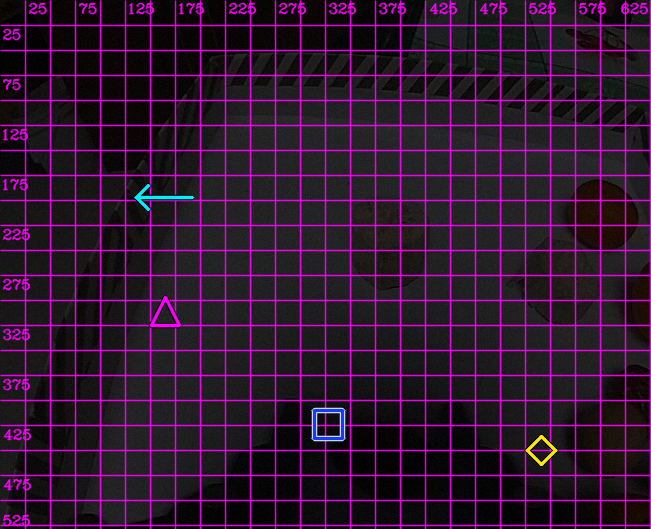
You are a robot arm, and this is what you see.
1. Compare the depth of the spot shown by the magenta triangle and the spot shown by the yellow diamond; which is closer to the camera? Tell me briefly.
I'd say the spot shown by the yellow diamond.
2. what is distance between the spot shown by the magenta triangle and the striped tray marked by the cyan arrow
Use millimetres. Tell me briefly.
It comes to 43 millimeters.
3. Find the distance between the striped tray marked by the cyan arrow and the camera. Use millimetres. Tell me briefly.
150 millimeters from the camera.
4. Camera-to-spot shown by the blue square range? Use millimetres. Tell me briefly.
131 millimeters or so.
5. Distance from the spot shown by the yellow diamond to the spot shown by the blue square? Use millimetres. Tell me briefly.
I get 69 millimeters.
